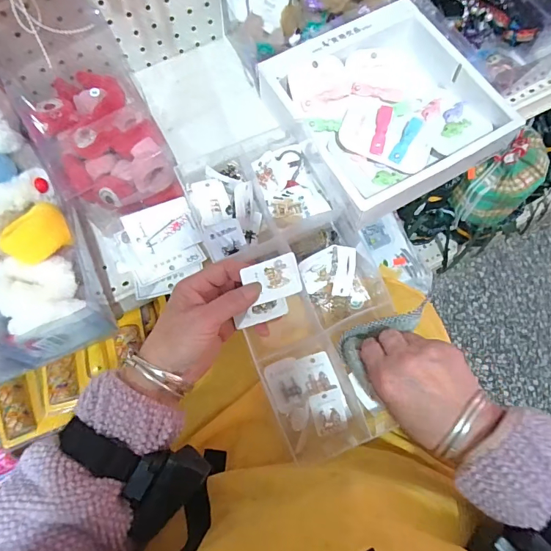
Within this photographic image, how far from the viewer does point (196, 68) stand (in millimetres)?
570

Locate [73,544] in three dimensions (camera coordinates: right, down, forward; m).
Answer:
(-0.140, 0.186, 0.278)

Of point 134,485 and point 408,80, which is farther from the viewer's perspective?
point 408,80

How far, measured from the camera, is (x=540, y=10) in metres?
0.53

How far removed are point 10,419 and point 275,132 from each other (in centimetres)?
64.1

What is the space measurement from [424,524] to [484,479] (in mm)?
53

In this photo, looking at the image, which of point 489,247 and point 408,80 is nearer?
point 408,80

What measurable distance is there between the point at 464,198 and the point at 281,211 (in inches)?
21.08

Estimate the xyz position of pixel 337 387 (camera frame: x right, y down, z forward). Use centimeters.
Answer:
(6.8, 12.3, 44.5)

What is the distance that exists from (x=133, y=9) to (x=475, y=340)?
1.00 metres

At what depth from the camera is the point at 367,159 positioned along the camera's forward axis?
0.49 m

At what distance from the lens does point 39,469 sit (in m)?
0.29

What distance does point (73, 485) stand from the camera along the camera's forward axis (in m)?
0.28

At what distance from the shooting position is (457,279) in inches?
43.08

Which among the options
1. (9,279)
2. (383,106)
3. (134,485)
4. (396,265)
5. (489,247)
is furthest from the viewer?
(489,247)

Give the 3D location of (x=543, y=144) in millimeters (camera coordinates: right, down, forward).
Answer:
(506, -248, 781)

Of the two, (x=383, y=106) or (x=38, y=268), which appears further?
(x=383, y=106)

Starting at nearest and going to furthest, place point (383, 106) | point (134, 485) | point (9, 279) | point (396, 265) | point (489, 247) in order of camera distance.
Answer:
point (134, 485), point (9, 279), point (383, 106), point (396, 265), point (489, 247)

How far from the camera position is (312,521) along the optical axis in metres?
0.27

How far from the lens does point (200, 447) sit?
40.4 centimetres

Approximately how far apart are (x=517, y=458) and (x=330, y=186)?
0.33 m

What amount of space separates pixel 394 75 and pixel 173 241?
348mm

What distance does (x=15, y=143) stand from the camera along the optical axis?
447 mm
